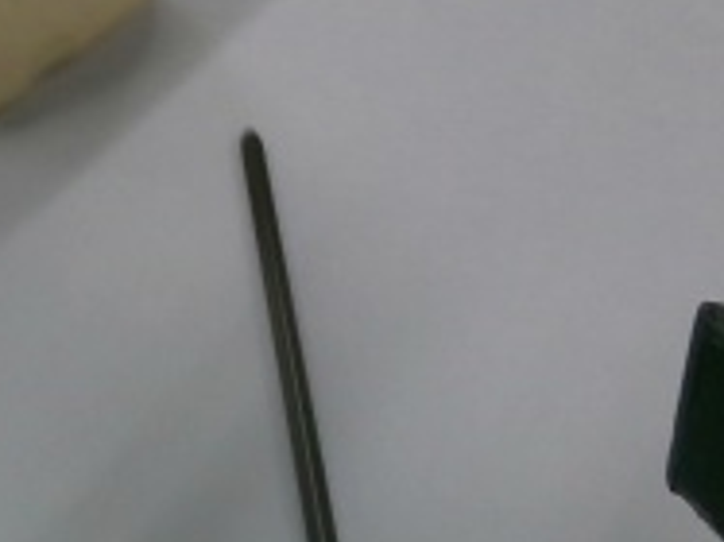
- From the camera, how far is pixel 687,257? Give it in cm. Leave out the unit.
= 21.6
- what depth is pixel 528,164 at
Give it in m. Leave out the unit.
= 0.222
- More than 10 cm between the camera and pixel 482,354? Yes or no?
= yes
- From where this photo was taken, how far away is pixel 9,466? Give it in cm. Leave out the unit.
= 16.4
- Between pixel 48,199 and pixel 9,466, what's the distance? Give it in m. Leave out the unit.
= 0.066
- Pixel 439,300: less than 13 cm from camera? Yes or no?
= no
